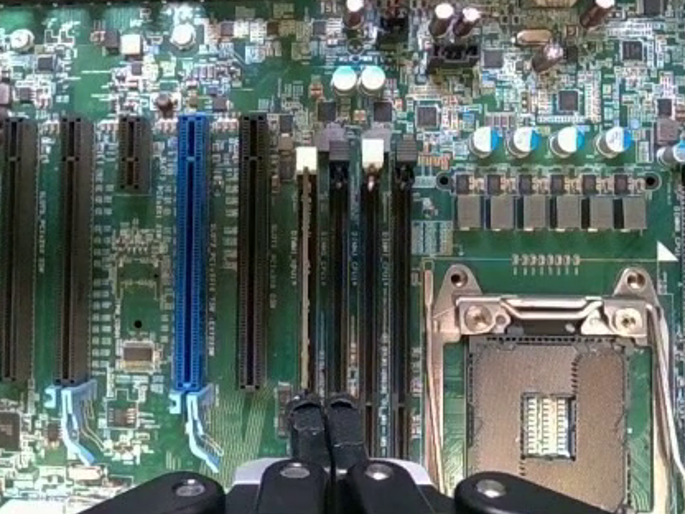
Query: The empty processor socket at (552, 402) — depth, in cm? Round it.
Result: 22
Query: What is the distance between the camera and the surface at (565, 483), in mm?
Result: 216
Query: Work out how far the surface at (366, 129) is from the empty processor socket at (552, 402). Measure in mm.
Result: 107
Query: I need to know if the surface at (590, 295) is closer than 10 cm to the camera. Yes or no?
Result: no
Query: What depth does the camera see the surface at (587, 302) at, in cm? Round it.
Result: 22
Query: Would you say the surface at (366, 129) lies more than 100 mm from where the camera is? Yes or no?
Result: yes
